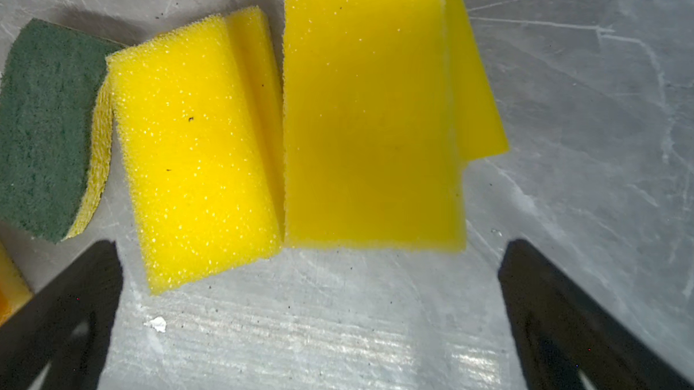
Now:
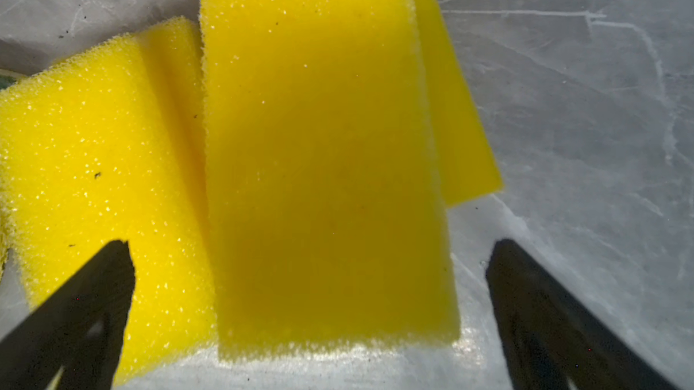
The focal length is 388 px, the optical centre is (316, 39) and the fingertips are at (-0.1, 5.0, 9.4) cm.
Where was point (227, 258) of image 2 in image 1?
[294, 175]
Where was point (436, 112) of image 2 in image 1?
[458, 86]
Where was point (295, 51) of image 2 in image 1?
[353, 29]
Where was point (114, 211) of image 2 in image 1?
[201, 147]
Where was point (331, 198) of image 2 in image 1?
[374, 135]
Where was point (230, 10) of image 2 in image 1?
out of view
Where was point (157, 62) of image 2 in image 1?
[237, 40]
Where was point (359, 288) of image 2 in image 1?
[391, 202]
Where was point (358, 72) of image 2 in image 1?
[400, 45]
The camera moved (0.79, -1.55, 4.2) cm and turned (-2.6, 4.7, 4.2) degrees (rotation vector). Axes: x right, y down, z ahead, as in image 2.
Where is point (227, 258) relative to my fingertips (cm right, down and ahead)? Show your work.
In image 1: (294, 175)
Lens distortion: small
Corrected for the turn = (294, 175) rotated by (2.6, -4.7, -4.2) degrees = (272, 159)
Parallax in y = 159 − 258 = -99 px
Pixels from centre = 159 − 39 = 120 px
Depth = (focal length × move down − pixels from centre × move ahead) ÷ parallax = (388 × (-1.55) − 120 × 4.2) ÷ (-99) = (-601.4 − 504) ÷ (-99) = -1105.4 ÷ (-99) = 11.2 cm
Right of the camera ≈ -2.5 cm
Down from the camera ≈ 6.0 cm
Offset = (right, down, depth) − fingertips = (-2.5, 6.0, 11.2) − (-0.1, 5.0, 9.4) = (-2.4, 1.0, 1.8) cm
Between the fingers? maybe
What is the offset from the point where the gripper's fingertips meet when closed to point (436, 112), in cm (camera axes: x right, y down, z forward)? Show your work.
In image 1: (458, 86)
Lens distortion: small
Corrected for the turn = (458, 86) rotated by (2.6, -4.7, -4.2) degrees = (425, 58)
Parallax in y = 58 − 112 = -54 px
Pixels from centre = 58 − 39 = 19 px
Depth = (focal length × move down − pixels from centre × move ahead) ÷ parallax = (388 × (-1.55) − 19 × 4.2) ÷ (-54) = (-601.4 − 79.8) ÷ (-54) = -681.2 ÷ (-54) = 12.6 cm
Right of the camera ≈ 3.9 cm
Down from the camera ≈ 2.2 cm
Offset = (right, down, depth) − fingertips = (3.9, 2.2, 12.6) − (-0.1, 5.0, 9.4) = (4.0, -2.8, 3.2) cm
Between the fingers? no
